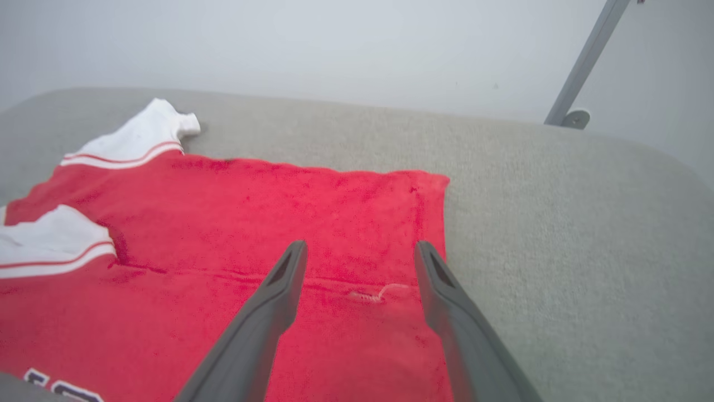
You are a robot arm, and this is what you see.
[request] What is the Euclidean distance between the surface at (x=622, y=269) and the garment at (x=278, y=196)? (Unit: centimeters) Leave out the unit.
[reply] 28.9
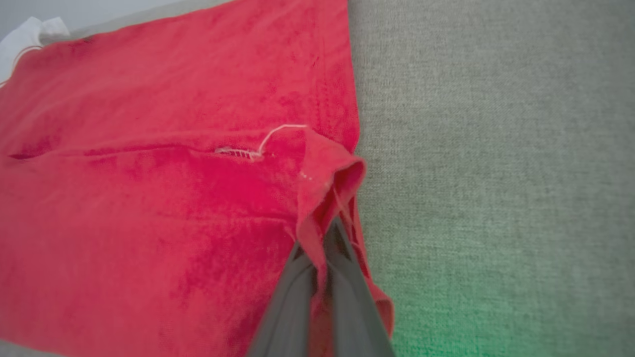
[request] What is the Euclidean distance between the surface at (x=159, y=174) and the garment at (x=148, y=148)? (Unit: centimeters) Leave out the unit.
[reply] 2.0
